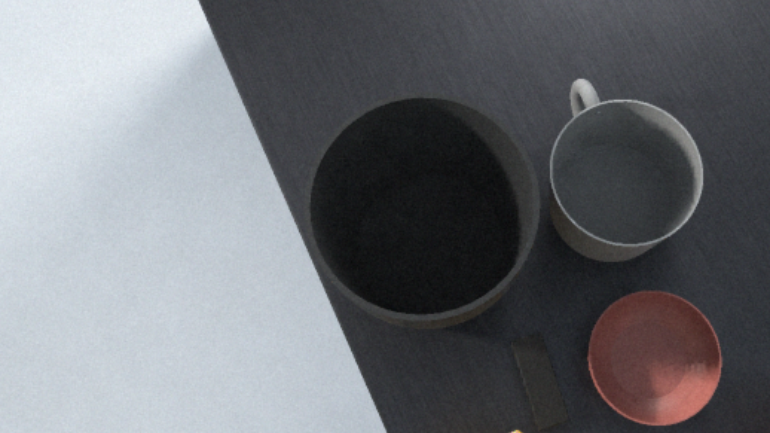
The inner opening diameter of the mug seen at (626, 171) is 3.6 inches.
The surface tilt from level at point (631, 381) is 1°.
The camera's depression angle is 75°.
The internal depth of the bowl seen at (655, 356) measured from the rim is 0.9 inches.
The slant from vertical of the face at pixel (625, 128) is 4°.
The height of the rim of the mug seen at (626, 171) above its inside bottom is 2.7 inches.
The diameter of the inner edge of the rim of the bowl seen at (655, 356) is 3.2 inches.
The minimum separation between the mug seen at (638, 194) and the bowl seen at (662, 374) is 0.9 inches.
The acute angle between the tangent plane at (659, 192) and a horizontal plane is 1°.
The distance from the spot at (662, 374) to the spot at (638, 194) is 4.8 inches.
